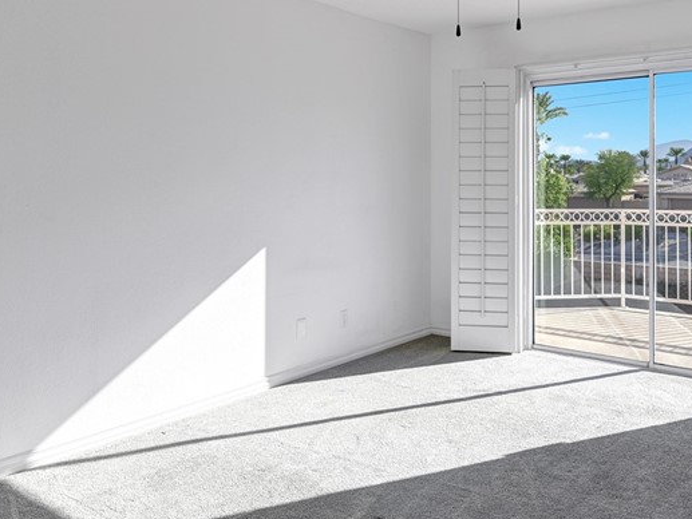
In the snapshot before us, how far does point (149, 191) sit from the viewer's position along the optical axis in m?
3.80

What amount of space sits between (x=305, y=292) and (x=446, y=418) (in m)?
1.33

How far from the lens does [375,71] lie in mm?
5209

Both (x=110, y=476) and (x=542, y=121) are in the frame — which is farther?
(x=542, y=121)

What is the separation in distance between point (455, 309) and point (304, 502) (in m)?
2.60

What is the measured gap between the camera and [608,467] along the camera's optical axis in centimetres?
327

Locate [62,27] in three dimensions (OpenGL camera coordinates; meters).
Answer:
(-1.30, 1.08, -3.36)

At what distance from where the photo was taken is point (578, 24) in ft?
16.0

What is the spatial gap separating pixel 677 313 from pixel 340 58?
2957mm

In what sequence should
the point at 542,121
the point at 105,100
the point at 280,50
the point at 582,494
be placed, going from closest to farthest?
the point at 582,494, the point at 105,100, the point at 280,50, the point at 542,121

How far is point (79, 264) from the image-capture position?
3.53 metres

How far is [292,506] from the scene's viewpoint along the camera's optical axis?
2.98 m

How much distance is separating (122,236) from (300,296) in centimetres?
140

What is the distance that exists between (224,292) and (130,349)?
0.66m

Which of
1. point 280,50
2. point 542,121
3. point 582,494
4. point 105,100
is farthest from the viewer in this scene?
point 542,121

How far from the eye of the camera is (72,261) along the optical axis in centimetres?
350

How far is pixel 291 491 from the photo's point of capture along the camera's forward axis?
3.11 m

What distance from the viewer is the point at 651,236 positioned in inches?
191

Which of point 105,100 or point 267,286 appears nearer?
point 105,100

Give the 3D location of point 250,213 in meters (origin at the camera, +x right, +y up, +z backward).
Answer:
(-0.56, 0.28, -4.37)

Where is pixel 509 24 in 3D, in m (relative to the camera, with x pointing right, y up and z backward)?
(1.22, 1.76, -5.27)

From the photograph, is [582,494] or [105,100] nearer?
[582,494]

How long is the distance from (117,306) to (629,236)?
3.49 metres
